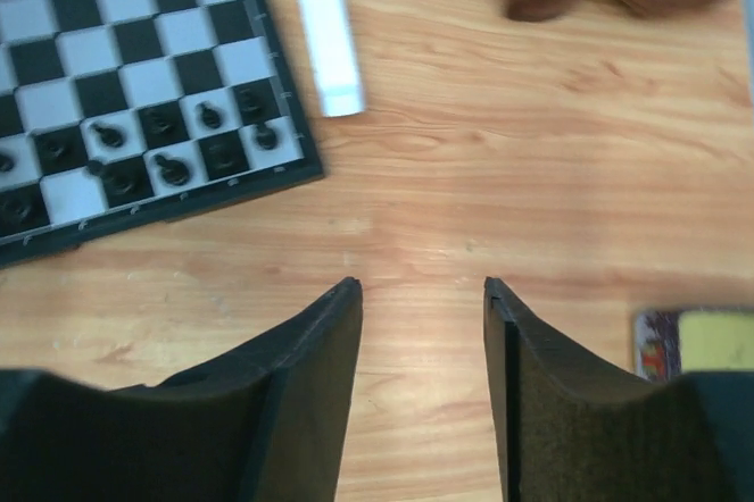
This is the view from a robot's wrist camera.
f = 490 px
For the fingers to line up with the board near (135, 124), the hand should shift 20.0 cm left.
For the fingertips to be even with the board near (135, 124), the arm must advance 18.2 cm.
In the pointing direction, the distance still to close between the jaws and the black pawn near (266, 137) is 18.1 cm.
The sideways correction needed to align the end effector with the black pawn near (266, 137) is 11.4 cm left.
